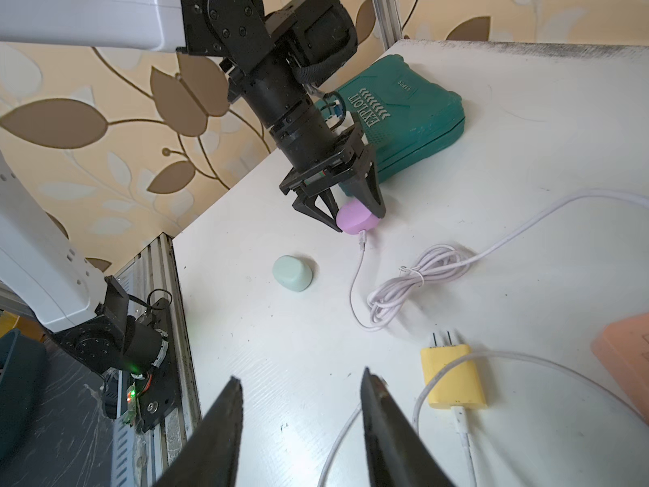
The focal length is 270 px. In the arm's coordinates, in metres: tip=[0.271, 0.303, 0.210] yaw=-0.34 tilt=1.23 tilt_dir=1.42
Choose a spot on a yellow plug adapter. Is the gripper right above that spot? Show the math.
Yellow plug adapter: pixel (458, 389)
Going straight down, the gripper lands at: (408, 454)
Gap right in the image ≈ 0.052 m
Gap up in the image ≈ 0.036 m
Image right, in the arm's axes = (cos(yaw), sin(yaw)) = (cos(-0.34), sin(-0.34)) = (0.943, -0.333)
Image up, in the arm's axes = (-sin(yaw), cos(yaw)) = (0.333, 0.943)
Move = gap right × image right + gap up × image up = 0.052 × (0.943, -0.333) + 0.036 × (0.333, 0.943) = (0.061, 0.017) m
Goal = tip + move = (0.271, 0.303) + (0.061, 0.017) = (0.332, 0.320) m
Distance to move = √(0.061² + 0.017²) = 0.063 m
Lined up (within 0.02 m)? 0.063 ≥ 0.02, so no
